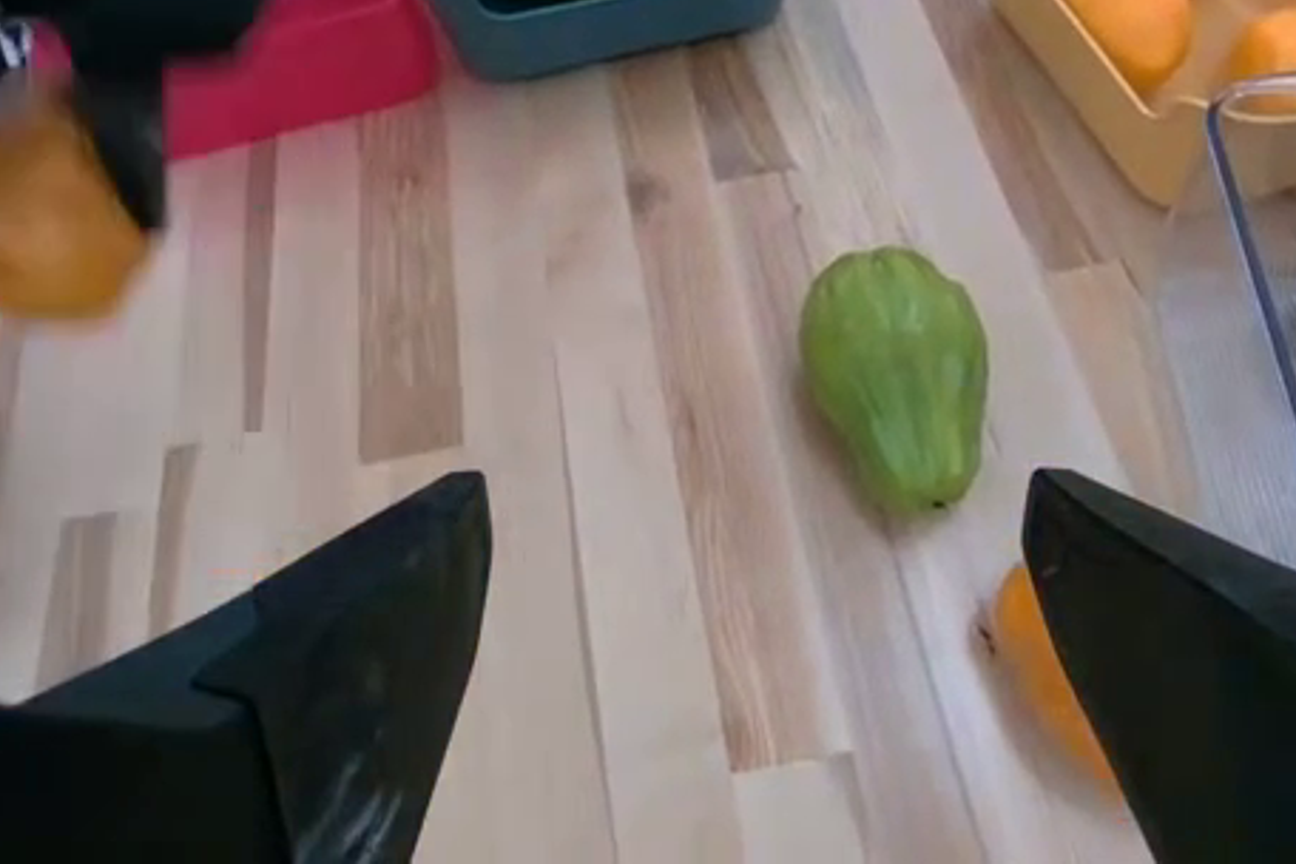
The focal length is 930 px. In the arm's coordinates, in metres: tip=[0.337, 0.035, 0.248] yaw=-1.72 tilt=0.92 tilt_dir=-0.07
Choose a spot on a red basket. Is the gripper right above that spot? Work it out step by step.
Red basket: at (336, 55)
Going straight down, the gripper lands at: (779, 798)
Error right in the picture ~ -0.199 m
Error up in the picture ~ 0.328 m
Picture right, in the arm's axes = (cos(yaw), sin(yaw)) = (cos(-1.72), sin(-1.72)) = (-0.149, -0.989)
Picture up, in the arm's axes = (-sin(yaw), cos(yaw)) = (0.989, -0.149)
Move = error right * picture right + error up * picture up = -0.199 * (-0.149, -0.989) + 0.328 * (0.989, -0.149) = (0.354, 0.148) m
New position = tip + move = (0.337, 0.035) + (0.354, 0.148) = (0.691, 0.183) m
Distance to move = sqrt(0.354**2 + 0.148**2) = 0.384 m
Lined up (within 0.02 m)? 0.384 >= 0.02, so no
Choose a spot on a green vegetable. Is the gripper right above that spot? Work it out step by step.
Green vegetable: at (893, 328)
Going straight down, the gripper lands at: (779, 798)
Error right in the picture ~ 0.051 m
Error up in the picture ~ 0.152 m
Picture right, in the arm's axes = (cos(yaw), sin(yaw)) = (cos(-1.72), sin(-1.72)) = (-0.149, -0.989)
Picture up, in the arm's axes = (-sin(yaw), cos(yaw)) = (0.989, -0.149)
Move = error right * picture right + error up * picture up = 0.051 * (-0.149, -0.989) + 0.152 * (0.989, -0.149) = (0.143, -0.073) m
New position = tip + move = (0.337, 0.035) + (0.143, -0.073) = (0.480, -0.038) m
Distance to move = sqrt(0.143**2 + (-0.073)**2) = 0.161 m
Lined up (within 0.02 m)? 0.161 >= 0.02, so no
